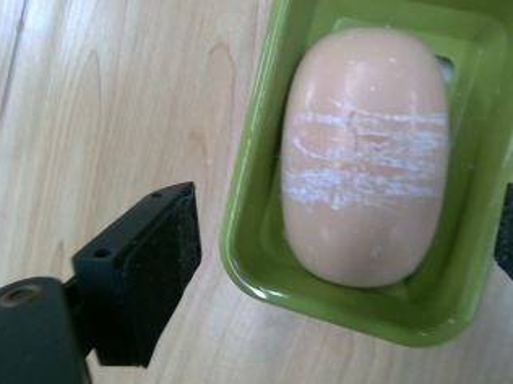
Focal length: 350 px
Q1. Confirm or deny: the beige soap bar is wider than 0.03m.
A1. yes

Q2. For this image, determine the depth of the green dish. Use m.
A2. 0.120m

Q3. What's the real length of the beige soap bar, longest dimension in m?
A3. 0.086m

